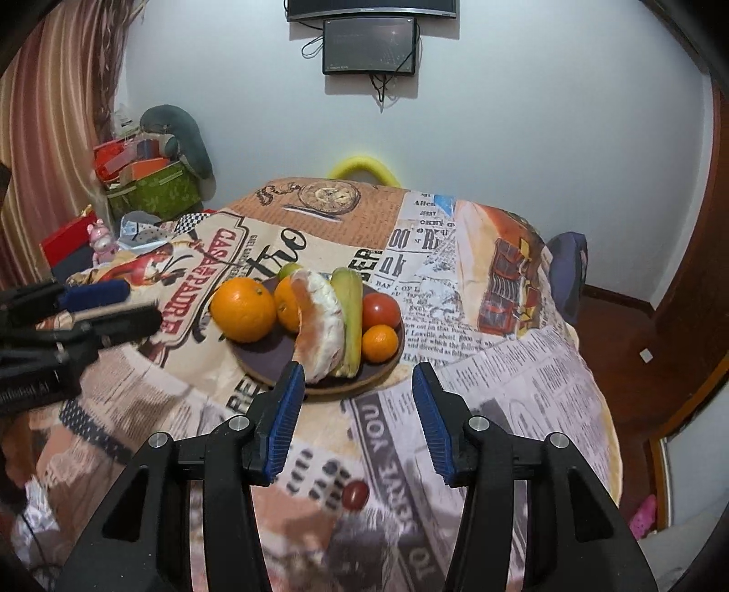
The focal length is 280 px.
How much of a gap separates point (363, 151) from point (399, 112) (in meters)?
0.255

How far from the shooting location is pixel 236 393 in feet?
0.801

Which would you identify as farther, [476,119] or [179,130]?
[179,130]

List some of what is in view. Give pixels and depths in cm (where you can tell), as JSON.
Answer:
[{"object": "dark round plate", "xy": [269, 360], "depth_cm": 26.4}, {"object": "peeled pomelo segment", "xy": [321, 326], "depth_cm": 22.3}, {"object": "green fruit", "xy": [349, 319]}, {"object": "small mandarin", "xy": [379, 344], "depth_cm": 25.9}, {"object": "dark red grape", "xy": [356, 495], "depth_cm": 17.6}, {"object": "tomato", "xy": [381, 311], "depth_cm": 28.3}]

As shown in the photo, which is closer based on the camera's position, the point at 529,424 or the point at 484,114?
the point at 529,424

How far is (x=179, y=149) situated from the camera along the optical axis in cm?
115.6

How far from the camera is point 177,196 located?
49.49 inches

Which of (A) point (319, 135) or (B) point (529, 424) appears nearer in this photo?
(B) point (529, 424)

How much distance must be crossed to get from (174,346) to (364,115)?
1206 millimetres

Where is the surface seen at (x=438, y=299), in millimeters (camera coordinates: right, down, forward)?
(108, -3, 360)

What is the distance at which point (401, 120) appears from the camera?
3.419 ft

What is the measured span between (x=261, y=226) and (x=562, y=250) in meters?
1.246

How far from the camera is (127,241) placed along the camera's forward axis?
0.556 metres

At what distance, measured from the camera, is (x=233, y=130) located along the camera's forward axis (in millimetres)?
1184

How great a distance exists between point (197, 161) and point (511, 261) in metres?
1.553

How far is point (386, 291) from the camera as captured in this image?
1.274 feet

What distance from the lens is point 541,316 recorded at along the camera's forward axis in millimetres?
343

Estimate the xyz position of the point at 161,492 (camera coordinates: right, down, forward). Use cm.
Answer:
(-4.8, 4.7, 4.4)
